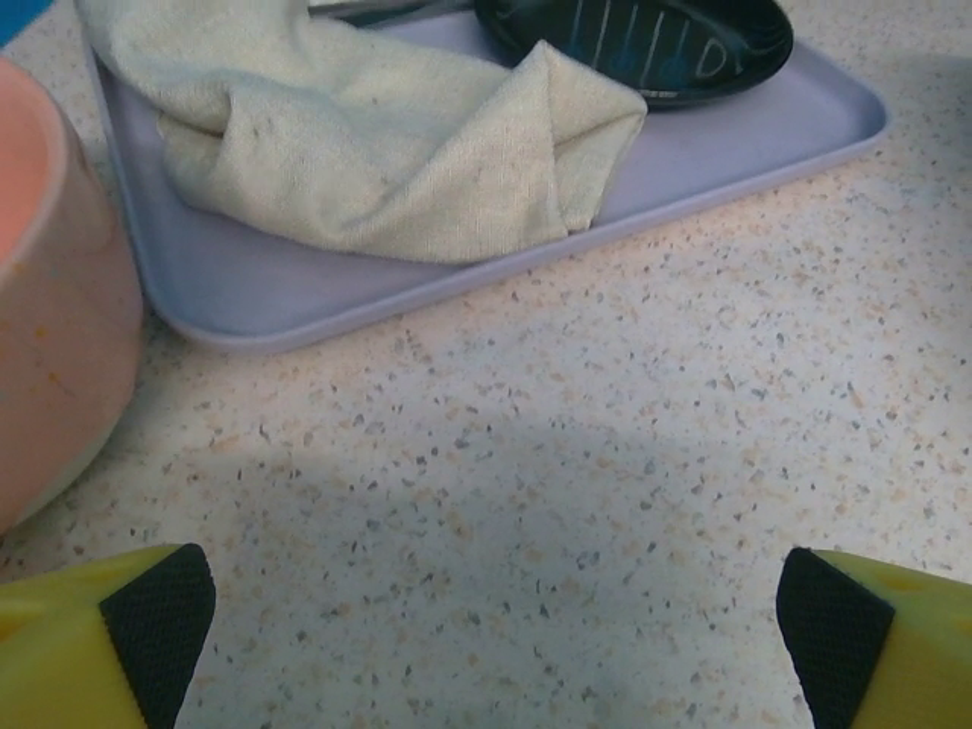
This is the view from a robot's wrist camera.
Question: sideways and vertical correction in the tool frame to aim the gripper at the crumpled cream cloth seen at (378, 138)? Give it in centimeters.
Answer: The in-plane displacement from the gripper axis to the crumpled cream cloth seen at (378, 138) amounts to 4.0 cm left and 5.0 cm up.

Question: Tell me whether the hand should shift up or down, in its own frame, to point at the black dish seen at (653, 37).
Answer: To aim directly at the black dish seen at (653, 37), the end effector must shift, in its own frame, up.

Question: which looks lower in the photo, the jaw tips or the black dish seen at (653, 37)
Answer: In the photo, the jaw tips appear lower than the black dish seen at (653, 37).

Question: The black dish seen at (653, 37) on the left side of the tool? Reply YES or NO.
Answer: NO

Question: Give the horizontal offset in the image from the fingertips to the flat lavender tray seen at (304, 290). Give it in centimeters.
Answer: Measured left/right from the fingertips, the flat lavender tray seen at (304, 290) sits 6.1 cm left.

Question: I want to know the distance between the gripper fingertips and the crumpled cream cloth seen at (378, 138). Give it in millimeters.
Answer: The gap from the gripper tips to the crumpled cream cloth seen at (378, 138) is around 158 mm.

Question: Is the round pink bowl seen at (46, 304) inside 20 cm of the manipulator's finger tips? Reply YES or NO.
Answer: YES

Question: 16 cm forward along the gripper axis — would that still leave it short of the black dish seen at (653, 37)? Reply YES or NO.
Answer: YES

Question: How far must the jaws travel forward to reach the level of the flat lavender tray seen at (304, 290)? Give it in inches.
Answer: The along-axis distance from the fingertips to the flat lavender tray seen at (304, 290) works out to 4.3 in.

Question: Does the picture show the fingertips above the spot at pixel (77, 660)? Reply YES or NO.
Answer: YES.

